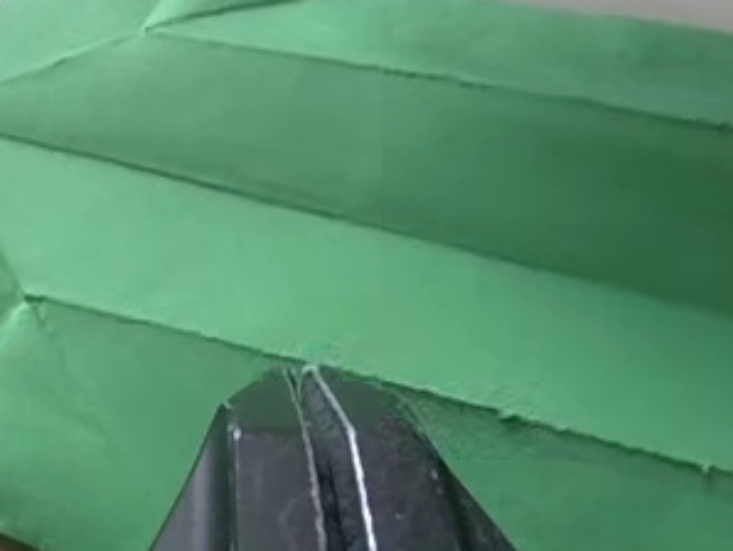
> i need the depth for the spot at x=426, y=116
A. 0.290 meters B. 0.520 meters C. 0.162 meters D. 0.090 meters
C. 0.162 meters
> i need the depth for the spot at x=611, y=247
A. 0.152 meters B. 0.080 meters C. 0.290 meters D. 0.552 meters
A. 0.152 meters
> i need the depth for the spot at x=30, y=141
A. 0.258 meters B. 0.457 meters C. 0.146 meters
C. 0.146 meters
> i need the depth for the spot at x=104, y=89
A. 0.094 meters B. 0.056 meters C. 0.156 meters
C. 0.156 meters
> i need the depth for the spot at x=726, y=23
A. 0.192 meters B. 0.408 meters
A. 0.192 meters
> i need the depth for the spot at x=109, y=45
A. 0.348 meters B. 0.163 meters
B. 0.163 meters
